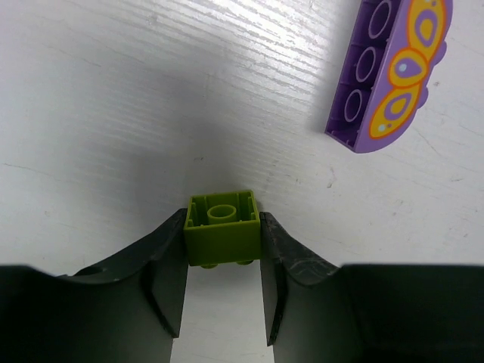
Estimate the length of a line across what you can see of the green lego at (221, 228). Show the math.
True span: about 3.2 cm
Edge pixels: (218, 194), (225, 262)
Span in pixels = sqrt((225 - 218)^2 + (262 - 194)^2) = 68 px
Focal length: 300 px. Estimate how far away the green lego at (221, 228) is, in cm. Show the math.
Depth = focal length * true span / span in pixels = 300 * 3.2 / 68 = 14.1 cm
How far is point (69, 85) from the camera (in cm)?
12.4
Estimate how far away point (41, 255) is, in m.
0.154
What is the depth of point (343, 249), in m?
0.168
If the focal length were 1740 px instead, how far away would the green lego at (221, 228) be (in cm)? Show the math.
Depth = focal length * true span / span in pixels = 1740 * 3.2 / 68 = 81.9 cm
